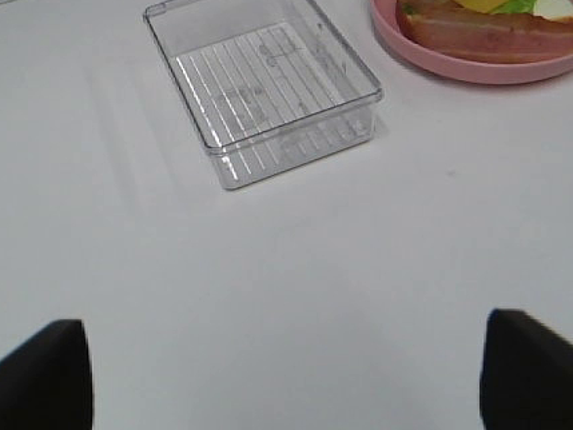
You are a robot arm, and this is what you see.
Could you check if the tray at (262,95) is closer to the camera than 30cm?
no
Could you work out the distance between pixel (147,313) and the tray at (262,95) (cm)?
Approximately 21.1cm.
What's the depth to pixel (404,166) (cm)?
That's 47.7cm.
camera to pixel (452,221) distance pls
(Unit: cm)
Maybe 44.3cm.
Work out how far pixel (147,313) is from the camera's viewpoint. (Unit: cm)
It's roughly 41.8cm from the lens.
In terms of distance from the camera, does pixel (4,406) exceed pixel (63,298)?
no
quick q: pixel (155,386) under 20cm from the cam?
no
